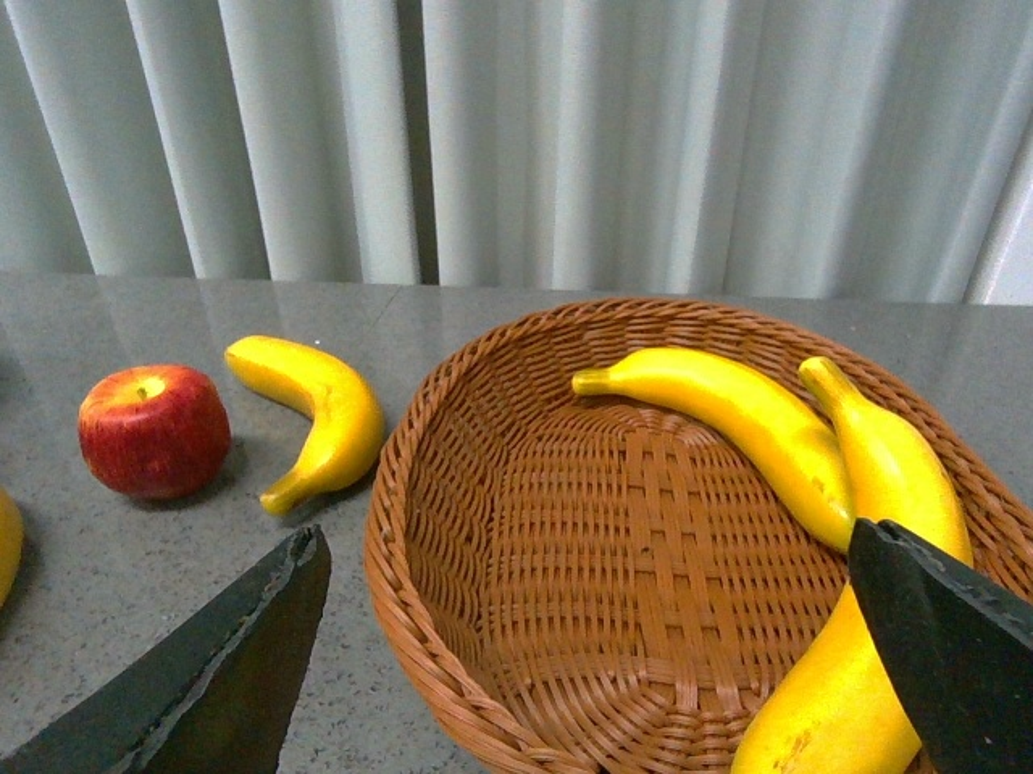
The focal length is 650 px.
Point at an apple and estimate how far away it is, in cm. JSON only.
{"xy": [152, 420], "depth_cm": 31.8}
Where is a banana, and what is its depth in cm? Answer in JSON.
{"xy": [296, 374], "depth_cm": 39.8}
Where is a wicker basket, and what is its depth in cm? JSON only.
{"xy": [598, 589], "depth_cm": 28.4}
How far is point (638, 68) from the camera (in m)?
0.559
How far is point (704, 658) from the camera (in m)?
0.254
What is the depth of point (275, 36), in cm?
55.1
